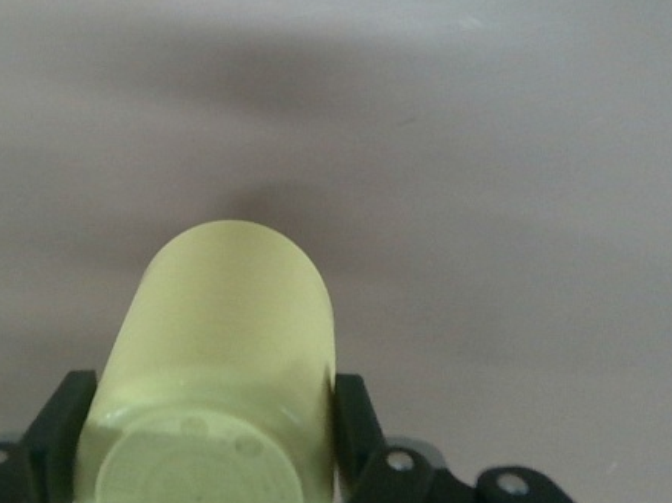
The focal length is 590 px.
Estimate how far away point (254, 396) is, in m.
0.12
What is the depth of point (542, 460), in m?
0.33
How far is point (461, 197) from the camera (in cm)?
29.6
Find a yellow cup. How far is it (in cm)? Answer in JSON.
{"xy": [204, 451], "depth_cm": 11.9}
